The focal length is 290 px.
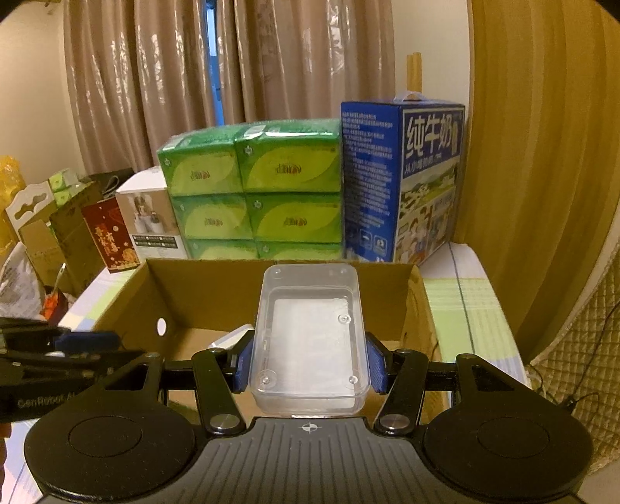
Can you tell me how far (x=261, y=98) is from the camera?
119.6 cm

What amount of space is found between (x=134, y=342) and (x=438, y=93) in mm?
763

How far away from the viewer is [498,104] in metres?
0.369

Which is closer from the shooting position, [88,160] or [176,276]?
[176,276]

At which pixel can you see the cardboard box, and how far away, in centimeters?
(201,286), 35.7 centimeters

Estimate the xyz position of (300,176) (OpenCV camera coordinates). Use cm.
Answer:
(-1.0, -11.9, 36.8)

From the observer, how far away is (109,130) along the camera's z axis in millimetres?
1281

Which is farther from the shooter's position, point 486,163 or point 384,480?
point 486,163

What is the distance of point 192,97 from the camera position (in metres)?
1.157

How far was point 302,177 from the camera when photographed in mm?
368

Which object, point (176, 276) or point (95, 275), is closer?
point (176, 276)

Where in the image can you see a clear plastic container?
[310,333]

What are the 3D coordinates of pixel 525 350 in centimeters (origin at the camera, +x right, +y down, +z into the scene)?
(73.0, 28.1, 72.8)

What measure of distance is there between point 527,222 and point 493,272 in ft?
0.486

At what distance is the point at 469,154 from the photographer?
0.440m

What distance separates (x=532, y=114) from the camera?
358 millimetres

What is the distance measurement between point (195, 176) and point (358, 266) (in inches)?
10.65

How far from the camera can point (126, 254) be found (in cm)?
52.3

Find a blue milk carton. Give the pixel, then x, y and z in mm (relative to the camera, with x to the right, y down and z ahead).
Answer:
(402, 182), at (121, -107, 341)

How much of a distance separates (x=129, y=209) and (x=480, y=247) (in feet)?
2.346
